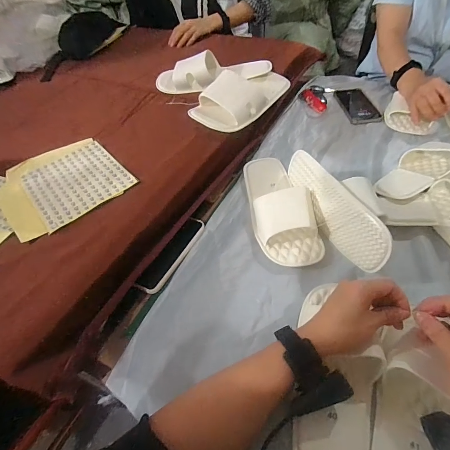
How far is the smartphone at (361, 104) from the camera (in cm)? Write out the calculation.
Edges: (334, 92), (381, 120)
True size across the line of sight ≈ 14.5 cm
Size in pixels = √((381 - 334)² + (120 - 92)²) = 55 px
Focal length ≈ 290 px
Depth = focal length × true size / size in pixels = 290 × 14.5 / 55 = 76.5 cm
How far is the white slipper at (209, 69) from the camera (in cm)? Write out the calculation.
Edges: (156, 88), (268, 60)
True size across the line of sight ≈ 27.5 cm
Size in pixels = √((268 - 156)² + (88 - 60)²) = 115 px
Depth = focal length × true size / size in pixels = 290 × 27.5 / 115 = 69.3 cm
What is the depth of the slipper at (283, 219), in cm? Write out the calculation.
Edges: (267, 157), (296, 267)
True size across the line of sight ≈ 21.4 cm
Size in pixels = √((296 - 267)² + (267 - 157)²) = 114 px
Depth = focal length × true size / size in pixels = 290 × 21.4 / 114 = 54.4 cm
